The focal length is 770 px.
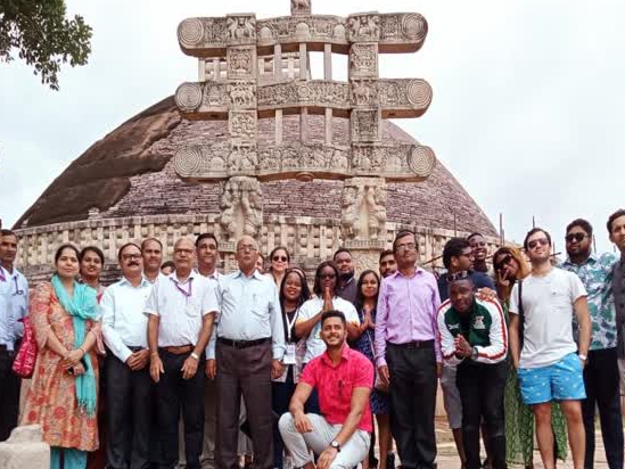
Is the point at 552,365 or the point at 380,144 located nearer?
the point at 552,365

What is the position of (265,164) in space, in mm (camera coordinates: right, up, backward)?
(-569, 851, -9424)

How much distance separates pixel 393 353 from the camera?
522 cm

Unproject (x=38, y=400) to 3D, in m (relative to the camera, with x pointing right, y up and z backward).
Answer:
(-1.80, -1.09, -5.01)

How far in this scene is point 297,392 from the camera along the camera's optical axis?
4.92 m

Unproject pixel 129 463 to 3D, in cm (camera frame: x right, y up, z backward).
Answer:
(-129, -162, -541)

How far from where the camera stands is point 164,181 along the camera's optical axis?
2011cm

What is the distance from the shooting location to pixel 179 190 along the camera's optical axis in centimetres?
1955

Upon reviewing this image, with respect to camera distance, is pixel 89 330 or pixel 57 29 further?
pixel 57 29

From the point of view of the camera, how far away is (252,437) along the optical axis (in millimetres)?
5242

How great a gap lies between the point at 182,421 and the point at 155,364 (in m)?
0.77

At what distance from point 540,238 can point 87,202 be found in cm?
1687

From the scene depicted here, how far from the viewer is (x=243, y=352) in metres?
5.21

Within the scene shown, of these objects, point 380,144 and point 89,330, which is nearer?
point 89,330

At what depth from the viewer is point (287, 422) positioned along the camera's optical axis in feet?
16.0

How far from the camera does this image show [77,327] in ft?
17.0

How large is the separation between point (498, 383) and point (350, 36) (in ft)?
18.7

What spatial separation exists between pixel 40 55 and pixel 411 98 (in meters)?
4.45

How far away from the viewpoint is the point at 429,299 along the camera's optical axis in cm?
525

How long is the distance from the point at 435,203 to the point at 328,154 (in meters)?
11.9

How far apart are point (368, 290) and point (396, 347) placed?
59 cm
